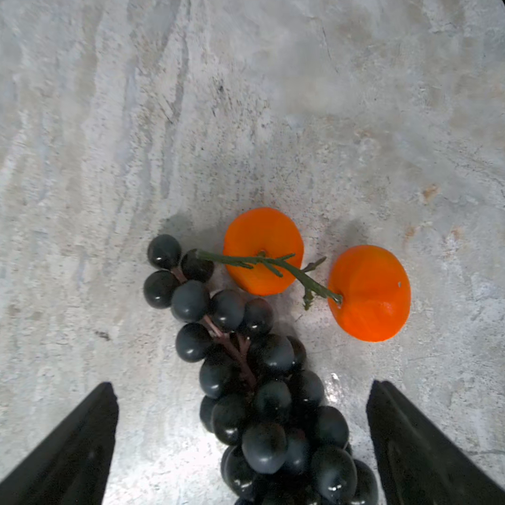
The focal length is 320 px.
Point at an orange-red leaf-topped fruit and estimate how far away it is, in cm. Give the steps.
Pixel: (368, 278)
Edge pixels: (339, 293), (410, 293)
Span in pixels = 410 - 339 = 71 px
True span ~ 3.1 cm
Distance from the camera = focal length * true span / span in pixels = 320 * 3.1 / 71 = 14.0 cm
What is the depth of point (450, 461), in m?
0.064
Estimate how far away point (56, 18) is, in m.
0.193
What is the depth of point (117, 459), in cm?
17.5
